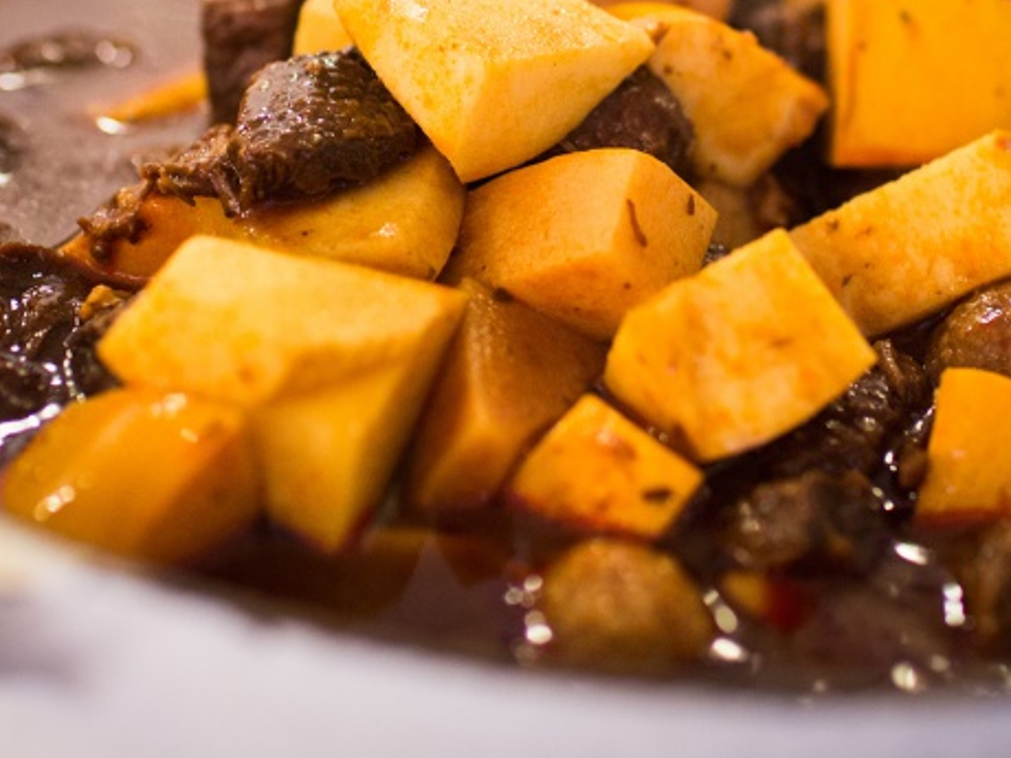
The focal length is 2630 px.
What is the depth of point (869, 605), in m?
0.35
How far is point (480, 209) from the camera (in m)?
0.38
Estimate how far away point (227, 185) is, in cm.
38.2
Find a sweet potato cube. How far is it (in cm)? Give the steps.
Pixel: (275, 326)
Edges: (100, 339), (456, 317)
Size in the image = √((456 − 100)² + (339 − 317)²) = 357 px
Real size ≈ 4.7 cm
Depth = focal length × real size / size in the image = 2630 × 4.7 / 357 = 34.6 cm
